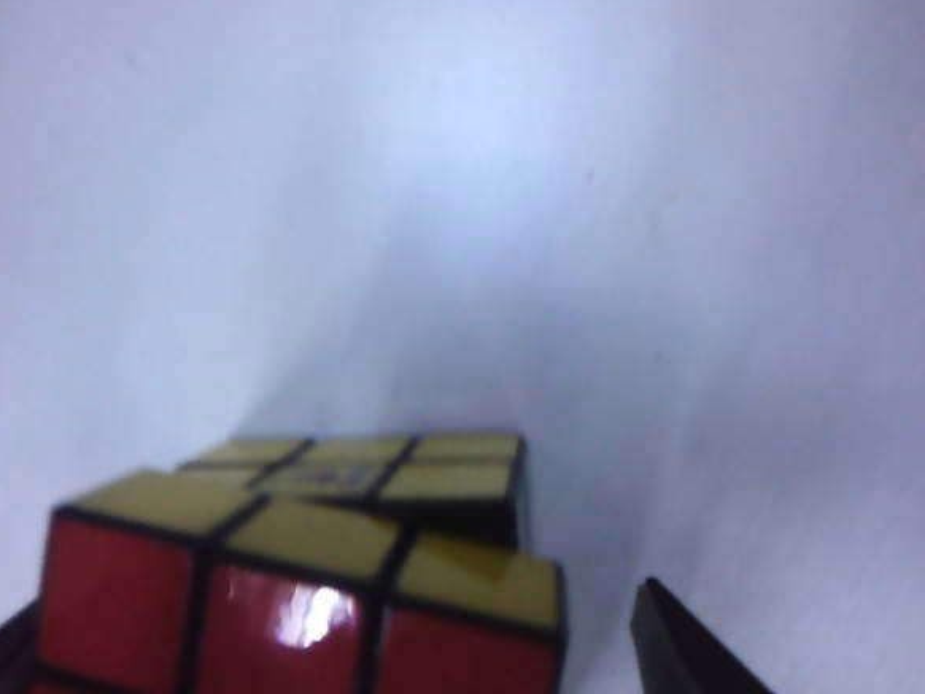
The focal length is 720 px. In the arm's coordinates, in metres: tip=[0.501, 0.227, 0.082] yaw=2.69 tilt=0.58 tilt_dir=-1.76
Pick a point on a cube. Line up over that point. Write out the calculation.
Cube: pixel (474, 623)
Where the gripper would land: (357, 591)
Offset right in the picture ≈ 0.018 m
Offset up in the picture ≈ 0.005 m, ignoring height (the point only appears below the landing spot because of the viewpoint)
Picture right, in the arm's axes = (cos(yaw), sin(yaw)) = (cos(2.69), sin(2.69)) = (-0.900, 0.436)
Picture up, in the arm's axes = (-sin(yaw), cos(yaw)) = (-0.436, -0.900)
Move = offset right × picture right + offset up × picture up = 0.018 × (-0.900, 0.436) + 0.005 × (-0.436, -0.900) = (-0.018, 0.003) m
Target = tip + move = (0.501, 0.227) + (-0.018, 0.003) = (0.483, 0.230) m
Distance to move = √((-0.018)² + 0.003²) = 0.018 m
Already lined up (within 0.02 m)? 0.018 < 0.02, so yes
